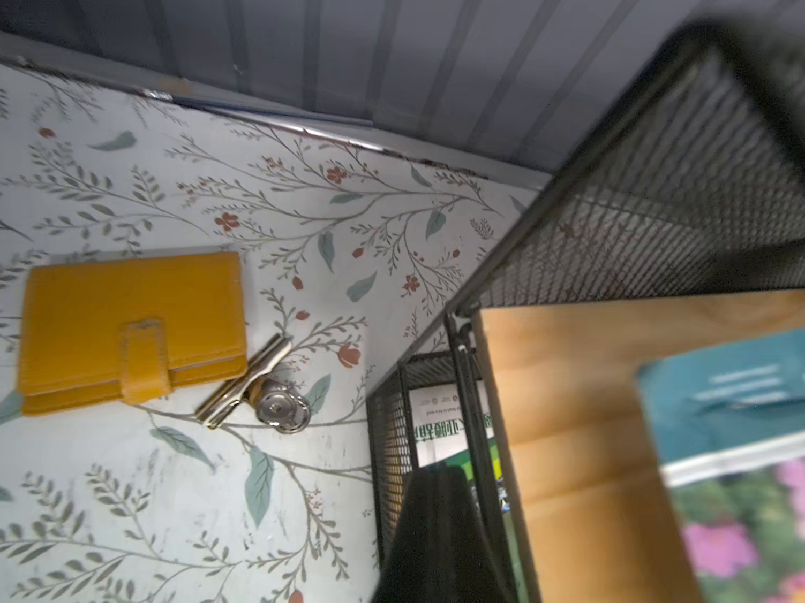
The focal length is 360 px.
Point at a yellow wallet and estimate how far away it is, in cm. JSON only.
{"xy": [131, 327], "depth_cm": 20.4}
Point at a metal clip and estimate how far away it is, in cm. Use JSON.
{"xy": [227, 396], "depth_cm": 22.0}
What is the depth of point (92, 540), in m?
0.183
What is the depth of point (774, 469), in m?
0.085
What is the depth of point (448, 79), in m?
0.328
